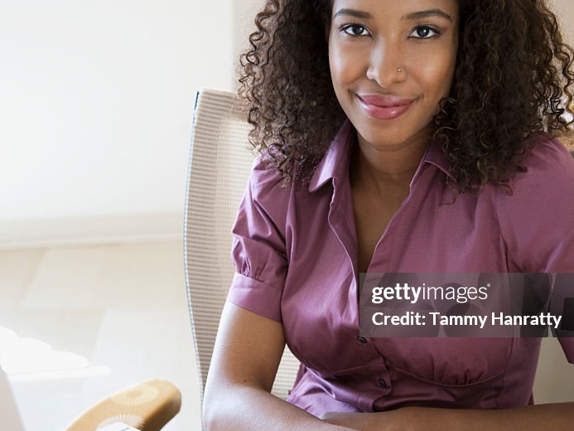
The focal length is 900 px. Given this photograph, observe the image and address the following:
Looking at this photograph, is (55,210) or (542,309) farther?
(55,210)

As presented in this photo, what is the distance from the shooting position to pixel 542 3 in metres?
1.25

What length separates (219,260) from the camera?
1373 millimetres

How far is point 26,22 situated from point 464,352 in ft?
7.81

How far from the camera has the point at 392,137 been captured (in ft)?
3.93

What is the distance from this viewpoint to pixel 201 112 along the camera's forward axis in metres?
1.36

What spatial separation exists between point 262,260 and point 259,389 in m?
0.19

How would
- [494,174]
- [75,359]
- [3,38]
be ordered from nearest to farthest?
[494,174], [75,359], [3,38]

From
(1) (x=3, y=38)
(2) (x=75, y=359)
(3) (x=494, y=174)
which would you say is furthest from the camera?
(1) (x=3, y=38)

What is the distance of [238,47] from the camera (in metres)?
2.61

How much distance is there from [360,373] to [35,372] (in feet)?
5.06

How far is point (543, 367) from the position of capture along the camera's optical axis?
5.35 ft

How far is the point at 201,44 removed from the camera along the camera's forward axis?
3185 millimetres

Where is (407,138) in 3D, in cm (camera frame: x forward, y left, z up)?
(122, -16, 10)

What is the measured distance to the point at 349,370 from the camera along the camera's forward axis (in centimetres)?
124

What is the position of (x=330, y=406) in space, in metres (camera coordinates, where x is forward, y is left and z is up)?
(1.28, -0.06, -0.27)

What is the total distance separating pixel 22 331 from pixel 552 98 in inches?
76.7

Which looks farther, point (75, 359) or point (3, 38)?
point (3, 38)

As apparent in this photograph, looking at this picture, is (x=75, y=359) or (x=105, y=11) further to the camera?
(x=105, y=11)

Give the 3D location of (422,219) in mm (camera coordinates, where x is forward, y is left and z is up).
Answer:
(1191, -178, -5)

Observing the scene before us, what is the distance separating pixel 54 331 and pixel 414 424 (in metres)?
1.87

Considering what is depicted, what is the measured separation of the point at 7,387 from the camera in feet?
1.88

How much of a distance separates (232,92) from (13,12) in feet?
6.35
